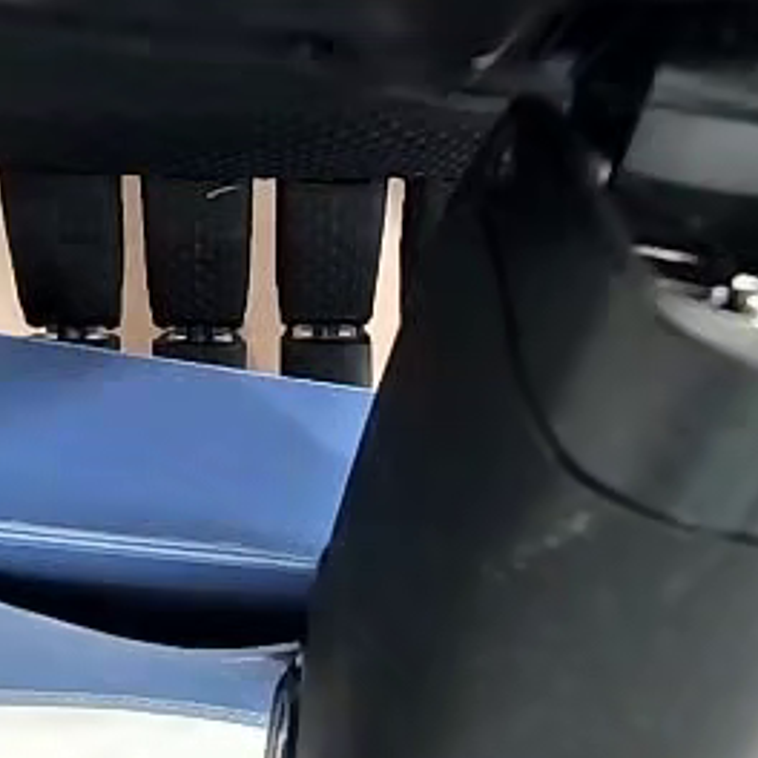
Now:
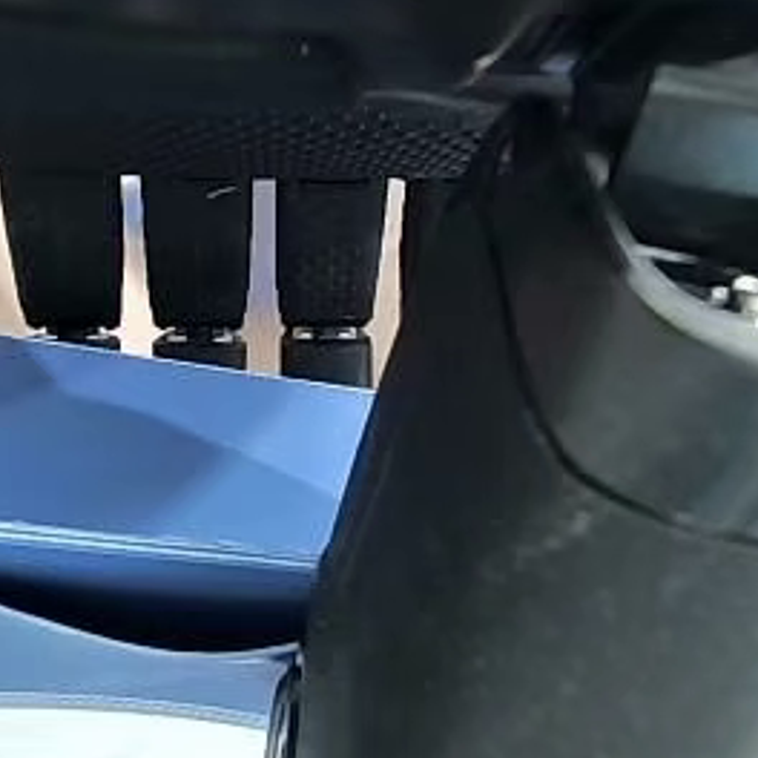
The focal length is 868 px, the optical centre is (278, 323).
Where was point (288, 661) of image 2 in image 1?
on the gripper
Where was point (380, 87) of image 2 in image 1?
on the gripper
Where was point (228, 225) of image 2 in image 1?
on the gripper
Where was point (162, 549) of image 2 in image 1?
moved
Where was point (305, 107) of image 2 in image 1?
on the gripper
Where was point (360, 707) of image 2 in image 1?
on the gripper
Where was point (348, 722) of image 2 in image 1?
on the gripper
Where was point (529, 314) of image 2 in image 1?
on the gripper
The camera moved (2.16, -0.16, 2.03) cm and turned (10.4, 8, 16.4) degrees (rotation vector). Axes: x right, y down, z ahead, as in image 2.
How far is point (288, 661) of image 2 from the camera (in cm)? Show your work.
Match in image 1: it moves with the camera, so can't triangulate
Depth ~ 9.6 cm
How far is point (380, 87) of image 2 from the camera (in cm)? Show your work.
Match in image 1: it moves with the camera, so can't triangulate
Depth ~ 6.4 cm
